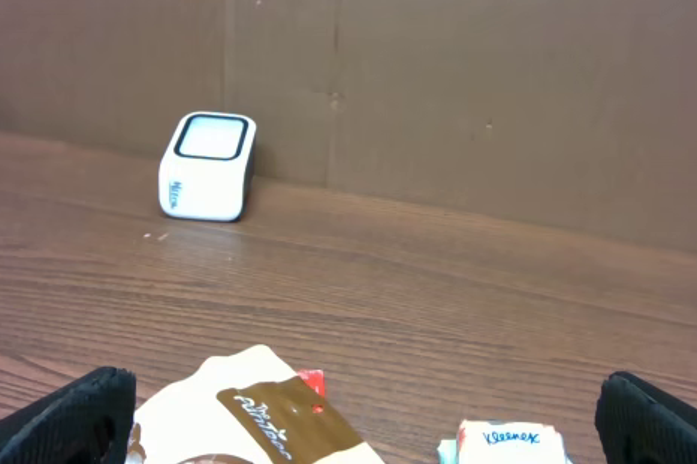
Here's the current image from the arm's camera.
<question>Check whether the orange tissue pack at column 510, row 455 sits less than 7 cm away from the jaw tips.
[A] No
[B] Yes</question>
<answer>[A]</answer>
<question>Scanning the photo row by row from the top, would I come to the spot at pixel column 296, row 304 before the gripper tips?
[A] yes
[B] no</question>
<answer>[A]</answer>
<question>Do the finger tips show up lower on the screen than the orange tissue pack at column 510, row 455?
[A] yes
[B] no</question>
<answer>[B]</answer>
